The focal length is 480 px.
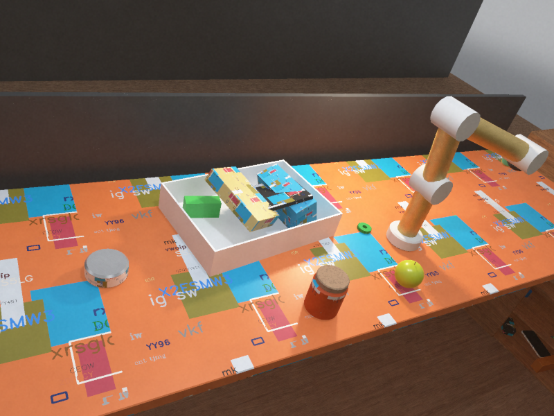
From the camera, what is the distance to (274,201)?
1154mm

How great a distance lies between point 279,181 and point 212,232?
8.53 inches

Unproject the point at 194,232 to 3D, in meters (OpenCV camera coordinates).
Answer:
(-0.182, 0.055, 1.055)

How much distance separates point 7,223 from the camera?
103.0cm

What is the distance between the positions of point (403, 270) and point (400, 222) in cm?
18.6

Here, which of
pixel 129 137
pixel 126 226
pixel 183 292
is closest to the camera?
pixel 183 292

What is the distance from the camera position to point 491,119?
1910mm

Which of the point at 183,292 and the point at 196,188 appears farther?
the point at 196,188

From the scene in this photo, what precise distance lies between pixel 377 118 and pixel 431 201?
20.09 inches

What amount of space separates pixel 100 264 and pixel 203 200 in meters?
0.31

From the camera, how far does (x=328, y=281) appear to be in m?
0.97

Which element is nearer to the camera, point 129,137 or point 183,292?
point 183,292

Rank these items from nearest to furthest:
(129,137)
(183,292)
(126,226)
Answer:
1. (183,292)
2. (126,226)
3. (129,137)

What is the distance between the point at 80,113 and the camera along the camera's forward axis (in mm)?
1121

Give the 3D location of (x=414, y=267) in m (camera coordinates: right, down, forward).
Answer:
(0.326, 0.142, 1.129)

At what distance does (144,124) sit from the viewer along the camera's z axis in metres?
1.22

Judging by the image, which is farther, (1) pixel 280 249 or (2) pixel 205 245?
(1) pixel 280 249

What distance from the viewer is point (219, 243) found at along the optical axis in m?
1.13

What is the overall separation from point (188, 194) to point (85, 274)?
35.2 centimetres

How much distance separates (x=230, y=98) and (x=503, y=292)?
2.919 ft

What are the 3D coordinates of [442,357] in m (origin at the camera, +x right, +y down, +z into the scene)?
(0.756, 0.680, 2.167)

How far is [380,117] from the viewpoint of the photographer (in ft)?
5.26

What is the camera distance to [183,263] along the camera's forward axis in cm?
105.7
